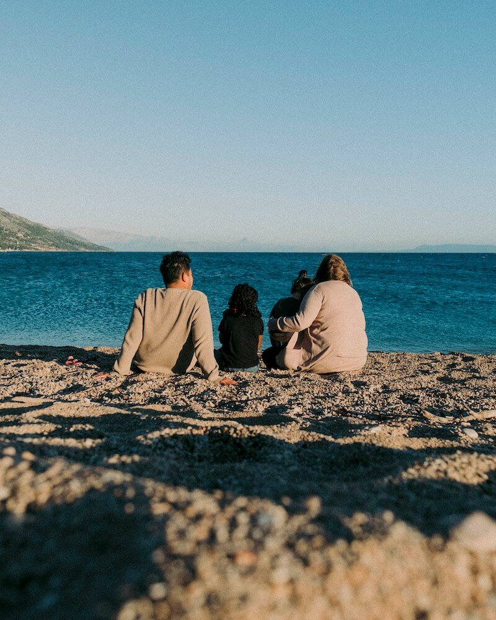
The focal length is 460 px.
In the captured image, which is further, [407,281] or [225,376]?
[407,281]

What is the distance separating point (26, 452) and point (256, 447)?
119 centimetres

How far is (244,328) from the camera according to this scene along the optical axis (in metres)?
6.24

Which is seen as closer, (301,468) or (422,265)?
(301,468)

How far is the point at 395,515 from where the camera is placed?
1627 mm

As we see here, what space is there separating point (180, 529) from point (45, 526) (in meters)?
0.45

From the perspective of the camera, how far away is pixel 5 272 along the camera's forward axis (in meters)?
35.7

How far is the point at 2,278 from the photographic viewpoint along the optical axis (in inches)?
1208

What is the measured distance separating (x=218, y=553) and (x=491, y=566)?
2.76 ft

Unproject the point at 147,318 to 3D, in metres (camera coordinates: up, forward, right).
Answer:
(-0.10, 5.10, -1.12)

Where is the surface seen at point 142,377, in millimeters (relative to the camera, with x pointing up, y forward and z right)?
(-766, 5188, -1197)

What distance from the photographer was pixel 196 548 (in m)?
1.34

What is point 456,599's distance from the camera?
1.29m

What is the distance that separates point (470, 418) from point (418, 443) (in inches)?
66.3

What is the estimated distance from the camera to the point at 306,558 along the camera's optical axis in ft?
4.35

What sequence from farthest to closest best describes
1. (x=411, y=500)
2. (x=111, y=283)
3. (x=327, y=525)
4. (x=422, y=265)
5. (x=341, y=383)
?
(x=422, y=265) > (x=111, y=283) > (x=341, y=383) > (x=411, y=500) > (x=327, y=525)

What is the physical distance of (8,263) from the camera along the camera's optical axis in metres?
49.4

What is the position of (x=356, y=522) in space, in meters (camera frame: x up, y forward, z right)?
(-0.72, 1.54, 0.37)

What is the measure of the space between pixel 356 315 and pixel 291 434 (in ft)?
10.6

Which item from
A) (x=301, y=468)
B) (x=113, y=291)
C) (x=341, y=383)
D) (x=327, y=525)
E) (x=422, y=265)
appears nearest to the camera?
(x=327, y=525)

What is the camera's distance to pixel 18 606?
1205 millimetres

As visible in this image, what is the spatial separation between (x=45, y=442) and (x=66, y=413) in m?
1.09

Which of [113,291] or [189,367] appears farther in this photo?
[113,291]
